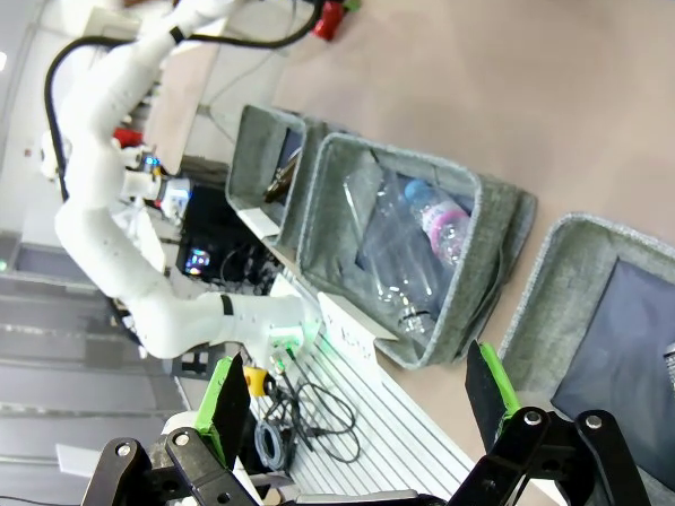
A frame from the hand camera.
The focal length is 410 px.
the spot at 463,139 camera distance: 0.52 m
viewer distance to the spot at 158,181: 1.82 m
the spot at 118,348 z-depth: 3.68 m
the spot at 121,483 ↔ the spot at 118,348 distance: 4.29 m
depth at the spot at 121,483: 0.08 m
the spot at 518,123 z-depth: 0.45 m
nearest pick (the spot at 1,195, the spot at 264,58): the spot at 264,58
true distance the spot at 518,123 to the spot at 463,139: 0.08 m
